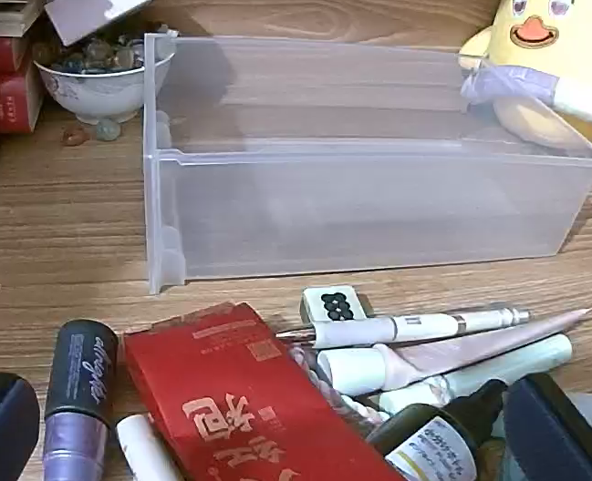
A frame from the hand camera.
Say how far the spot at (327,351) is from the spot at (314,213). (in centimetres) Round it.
About 7 cm.
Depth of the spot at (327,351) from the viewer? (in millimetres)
It's roughly 224 mm from the lens.
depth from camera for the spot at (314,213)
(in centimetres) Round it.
The spot at (314,213) sits about 27 cm away.
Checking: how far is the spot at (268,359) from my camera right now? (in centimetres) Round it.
The camera is 21 cm from the spot at (268,359).
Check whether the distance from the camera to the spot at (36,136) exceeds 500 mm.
no
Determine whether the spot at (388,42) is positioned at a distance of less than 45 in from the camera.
yes
